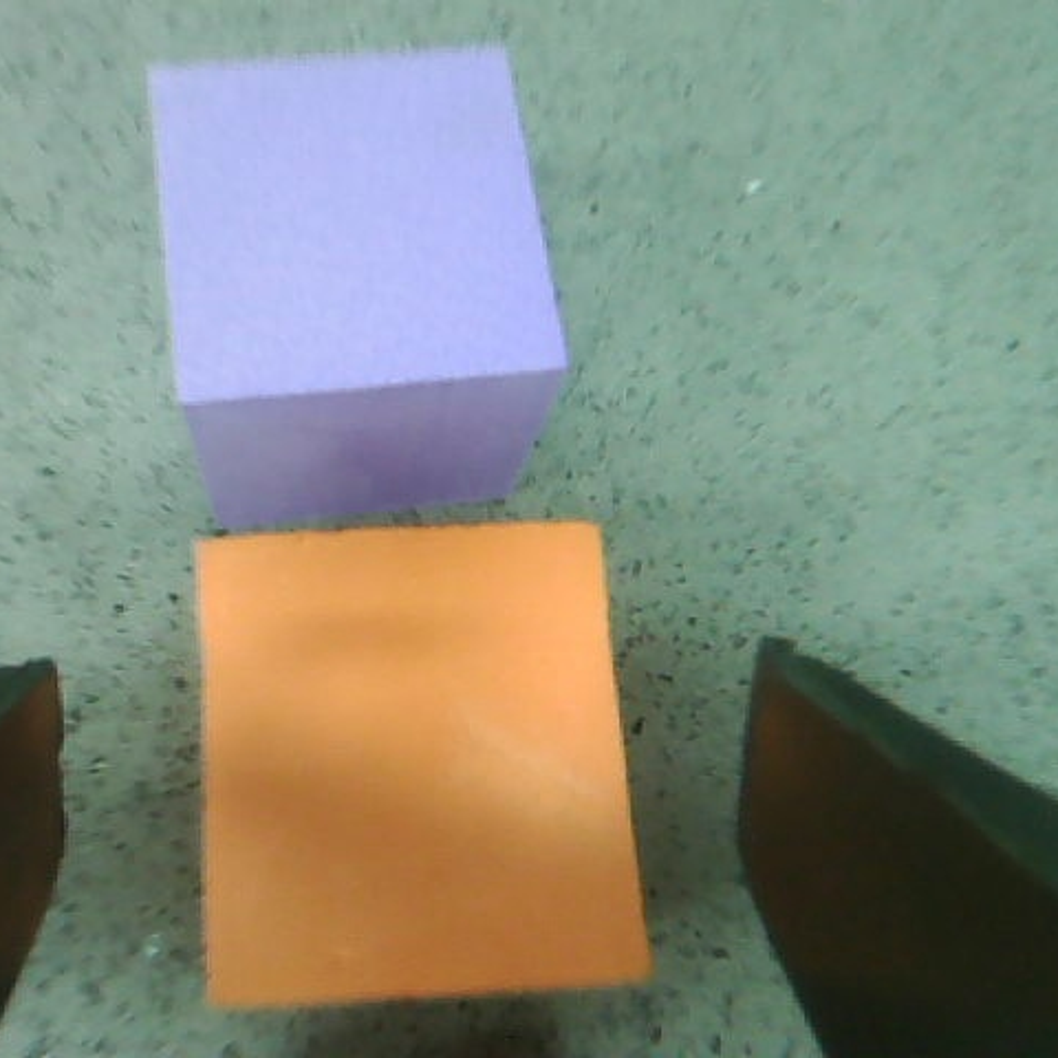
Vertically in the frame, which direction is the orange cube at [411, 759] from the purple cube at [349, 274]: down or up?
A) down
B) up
A
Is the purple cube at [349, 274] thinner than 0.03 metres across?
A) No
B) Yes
A
